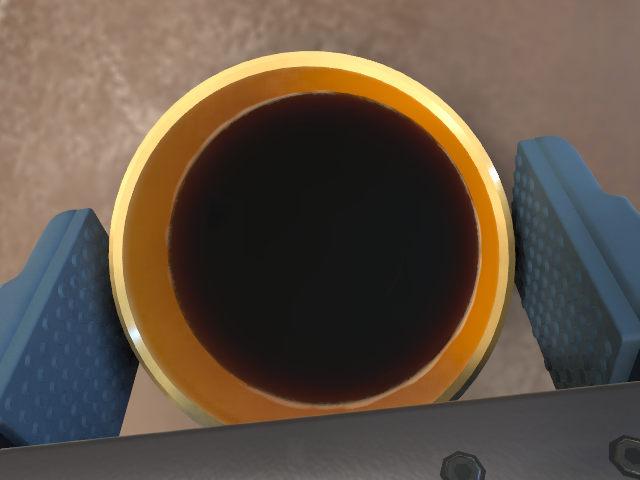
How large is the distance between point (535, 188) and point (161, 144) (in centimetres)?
7.8

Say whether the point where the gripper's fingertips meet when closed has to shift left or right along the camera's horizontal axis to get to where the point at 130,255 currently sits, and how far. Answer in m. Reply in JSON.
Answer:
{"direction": "left", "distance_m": 0.040}

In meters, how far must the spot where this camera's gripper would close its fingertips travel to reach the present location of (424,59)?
0.079

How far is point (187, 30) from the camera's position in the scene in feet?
0.596

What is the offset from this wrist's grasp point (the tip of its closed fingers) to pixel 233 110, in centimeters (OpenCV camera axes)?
(-1.9, -3.1, 0.2)

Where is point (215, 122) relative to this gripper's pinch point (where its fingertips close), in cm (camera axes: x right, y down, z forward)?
(-2.4, -2.8, 0.2)

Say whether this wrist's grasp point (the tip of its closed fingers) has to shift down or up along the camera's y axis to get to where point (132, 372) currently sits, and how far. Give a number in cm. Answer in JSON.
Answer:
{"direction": "down", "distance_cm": 3.3}

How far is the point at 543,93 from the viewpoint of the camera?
0.169 m

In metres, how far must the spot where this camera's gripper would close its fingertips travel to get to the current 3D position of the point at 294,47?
0.078

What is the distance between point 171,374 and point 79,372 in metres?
0.019

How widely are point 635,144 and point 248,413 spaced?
5.52 inches

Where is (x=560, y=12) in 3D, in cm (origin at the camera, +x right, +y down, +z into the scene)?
(7.5, -7.1, 16.8)

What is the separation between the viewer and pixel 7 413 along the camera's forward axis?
3.48 inches

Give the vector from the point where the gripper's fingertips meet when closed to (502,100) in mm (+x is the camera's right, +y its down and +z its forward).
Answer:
(60, -43, 40)

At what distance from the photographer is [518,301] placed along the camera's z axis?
6.81 inches

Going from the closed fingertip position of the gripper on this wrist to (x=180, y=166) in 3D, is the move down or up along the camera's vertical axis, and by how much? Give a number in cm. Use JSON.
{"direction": "up", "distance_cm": 1.8}

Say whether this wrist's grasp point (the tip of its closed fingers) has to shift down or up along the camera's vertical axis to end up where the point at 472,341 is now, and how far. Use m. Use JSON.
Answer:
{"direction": "down", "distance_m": 0.023}

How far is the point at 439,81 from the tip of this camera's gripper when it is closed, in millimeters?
76

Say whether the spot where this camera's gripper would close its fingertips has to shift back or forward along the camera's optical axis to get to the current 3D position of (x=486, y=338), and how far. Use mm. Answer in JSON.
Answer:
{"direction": "back", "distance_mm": 24}

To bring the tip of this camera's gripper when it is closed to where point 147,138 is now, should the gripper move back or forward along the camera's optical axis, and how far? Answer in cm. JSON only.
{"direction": "back", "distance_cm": 1.8}
